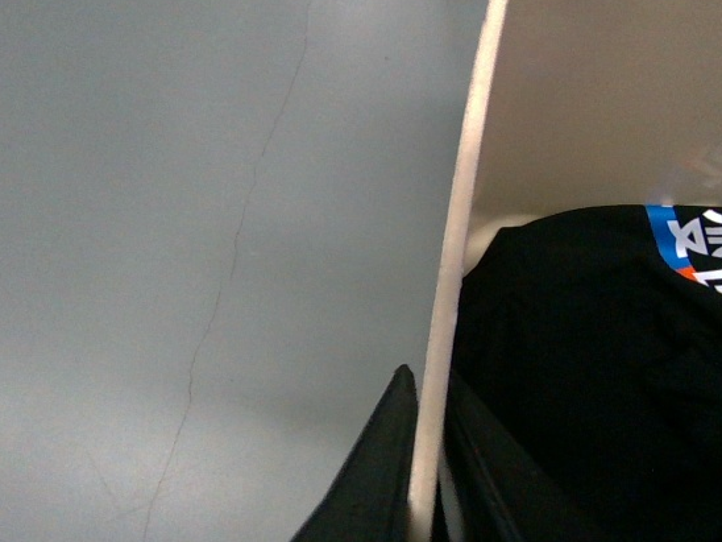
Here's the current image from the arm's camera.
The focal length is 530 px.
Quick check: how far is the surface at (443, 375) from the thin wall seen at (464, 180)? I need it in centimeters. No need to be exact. 3 cm
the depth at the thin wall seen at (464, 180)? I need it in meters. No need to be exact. 0.08 m
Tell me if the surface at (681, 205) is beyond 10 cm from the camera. yes
